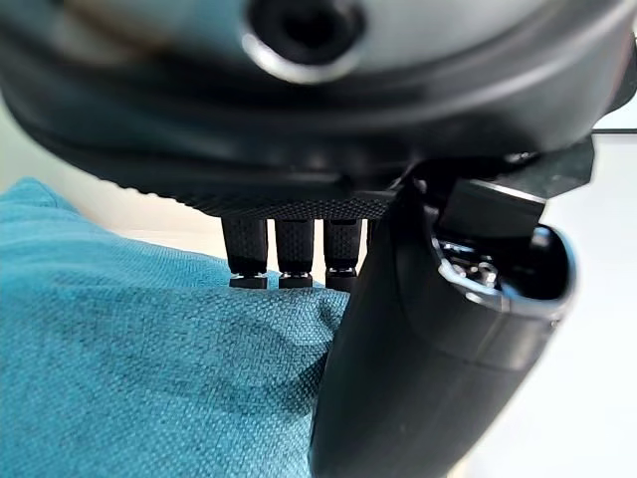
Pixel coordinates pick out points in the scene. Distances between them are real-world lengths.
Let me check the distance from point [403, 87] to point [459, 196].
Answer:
2.4 cm
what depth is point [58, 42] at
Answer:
4.3 cm
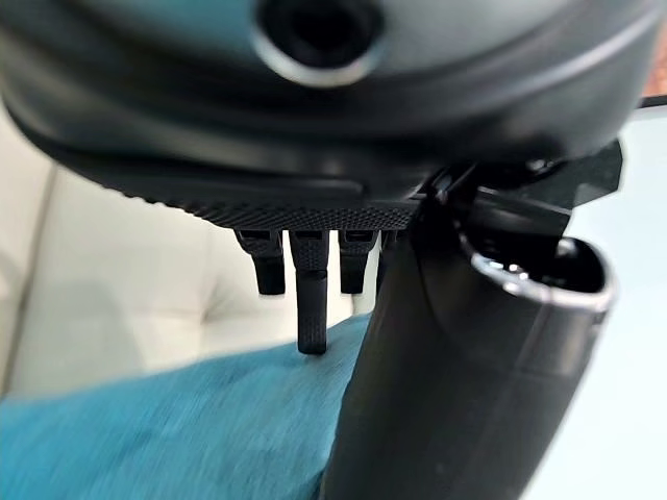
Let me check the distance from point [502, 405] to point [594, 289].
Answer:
3.1 cm
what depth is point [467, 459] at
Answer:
7.1 cm
